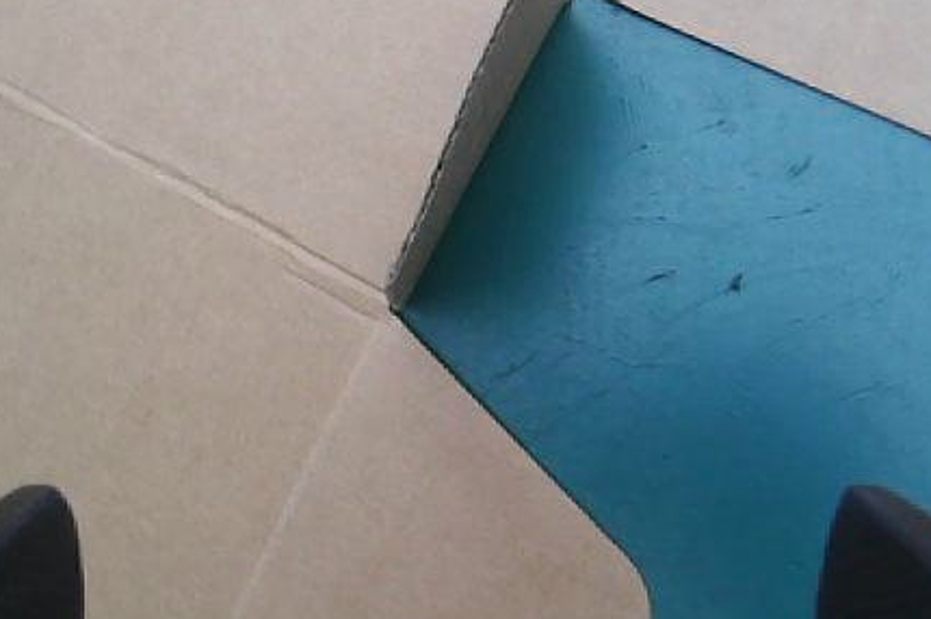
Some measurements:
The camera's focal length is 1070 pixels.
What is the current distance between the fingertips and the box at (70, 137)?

Roughly 9.4in.

